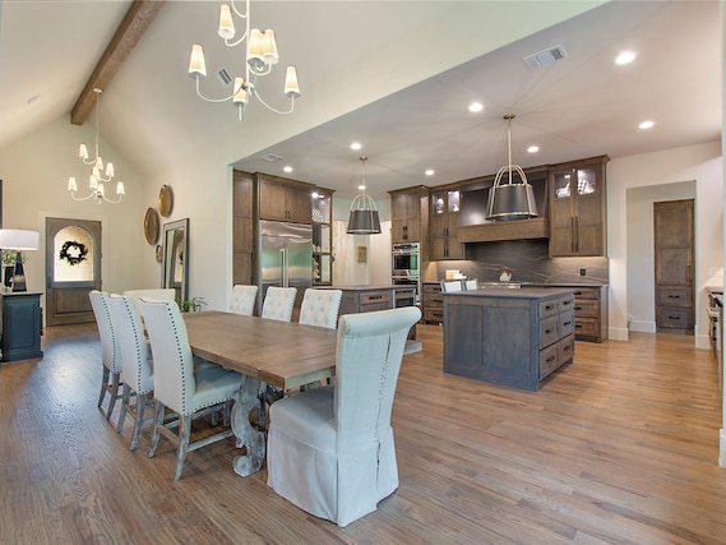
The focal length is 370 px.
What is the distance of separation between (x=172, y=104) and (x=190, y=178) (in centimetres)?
132

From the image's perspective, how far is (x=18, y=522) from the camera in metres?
1.60

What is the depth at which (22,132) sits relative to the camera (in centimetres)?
656

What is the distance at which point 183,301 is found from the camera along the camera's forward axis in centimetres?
613

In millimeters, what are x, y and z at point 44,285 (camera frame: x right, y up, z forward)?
(-6345, -254, 7223)

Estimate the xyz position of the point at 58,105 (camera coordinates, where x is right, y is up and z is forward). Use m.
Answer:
(-5.41, 2.96, 6.45)

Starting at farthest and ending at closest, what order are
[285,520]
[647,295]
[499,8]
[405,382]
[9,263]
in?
[647,295] → [9,263] → [405,382] → [499,8] → [285,520]

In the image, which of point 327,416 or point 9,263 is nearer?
point 327,416

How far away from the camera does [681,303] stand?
606cm

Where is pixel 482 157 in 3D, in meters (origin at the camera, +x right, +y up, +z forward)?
(1.78, 1.71, 5.49)

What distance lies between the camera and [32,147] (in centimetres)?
707

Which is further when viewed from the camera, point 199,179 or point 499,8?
point 199,179

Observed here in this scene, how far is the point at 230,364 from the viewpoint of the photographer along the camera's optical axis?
5.85ft

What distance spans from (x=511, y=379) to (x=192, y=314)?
123 inches

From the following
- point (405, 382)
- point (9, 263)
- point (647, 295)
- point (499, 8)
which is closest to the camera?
point (499, 8)

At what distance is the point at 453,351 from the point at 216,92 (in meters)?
4.44

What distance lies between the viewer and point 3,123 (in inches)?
214

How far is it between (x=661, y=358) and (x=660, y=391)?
151 cm

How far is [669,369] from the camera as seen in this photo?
3953 millimetres

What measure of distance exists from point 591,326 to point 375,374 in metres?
5.06

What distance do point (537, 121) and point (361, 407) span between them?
392 centimetres

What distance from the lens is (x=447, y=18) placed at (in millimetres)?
2960

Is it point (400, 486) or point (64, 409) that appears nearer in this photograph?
point (400, 486)
